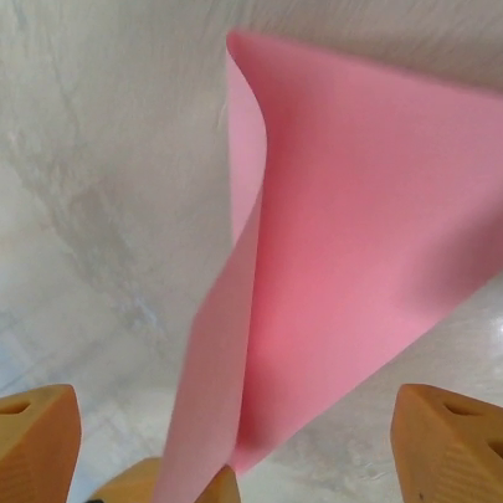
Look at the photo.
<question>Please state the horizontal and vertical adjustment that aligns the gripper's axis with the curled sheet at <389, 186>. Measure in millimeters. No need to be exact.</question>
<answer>Right: 32 mm, then up: 35 mm.</answer>
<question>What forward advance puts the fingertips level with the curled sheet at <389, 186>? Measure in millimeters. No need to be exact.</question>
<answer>28 mm.</answer>
